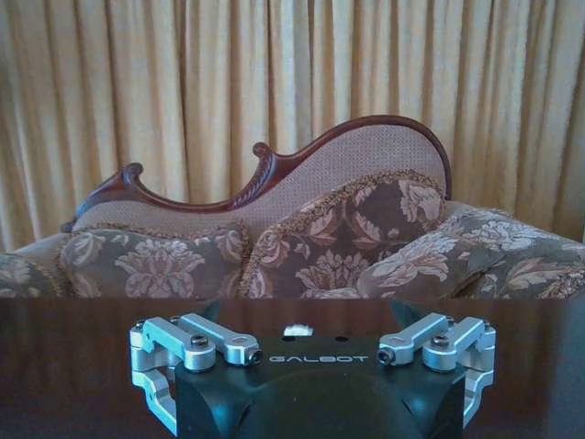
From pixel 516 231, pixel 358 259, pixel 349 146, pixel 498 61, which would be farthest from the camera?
pixel 498 61

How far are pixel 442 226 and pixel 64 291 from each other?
1.353 meters

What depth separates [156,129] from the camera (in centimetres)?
204.0

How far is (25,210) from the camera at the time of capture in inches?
82.92

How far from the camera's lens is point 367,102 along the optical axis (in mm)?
2027

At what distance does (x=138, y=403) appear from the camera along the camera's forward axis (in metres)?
0.233

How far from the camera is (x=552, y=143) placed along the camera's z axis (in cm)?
205.2

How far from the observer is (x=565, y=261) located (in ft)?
2.563

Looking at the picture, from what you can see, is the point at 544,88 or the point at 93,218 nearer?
the point at 93,218

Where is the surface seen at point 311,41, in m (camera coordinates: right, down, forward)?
(0.104, -0.964, 1.944)

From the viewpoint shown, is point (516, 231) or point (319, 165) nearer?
point (516, 231)

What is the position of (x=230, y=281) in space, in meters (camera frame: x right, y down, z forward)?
(-0.230, 0.232, 1.344)

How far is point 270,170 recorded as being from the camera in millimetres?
1558

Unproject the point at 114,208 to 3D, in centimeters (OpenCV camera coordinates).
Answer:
(-75.6, -4.9, 151.2)

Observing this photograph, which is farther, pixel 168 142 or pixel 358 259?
pixel 168 142

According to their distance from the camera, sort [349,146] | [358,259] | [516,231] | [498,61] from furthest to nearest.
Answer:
[498,61] > [349,146] > [358,259] > [516,231]

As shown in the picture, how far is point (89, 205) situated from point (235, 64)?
1.054m

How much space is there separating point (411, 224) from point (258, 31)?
1.347m

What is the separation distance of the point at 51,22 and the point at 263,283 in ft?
6.077

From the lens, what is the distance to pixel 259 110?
6.504ft

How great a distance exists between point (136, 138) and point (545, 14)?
233.2 cm

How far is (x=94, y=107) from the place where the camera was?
2000 mm

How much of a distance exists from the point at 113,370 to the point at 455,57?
2.203 meters
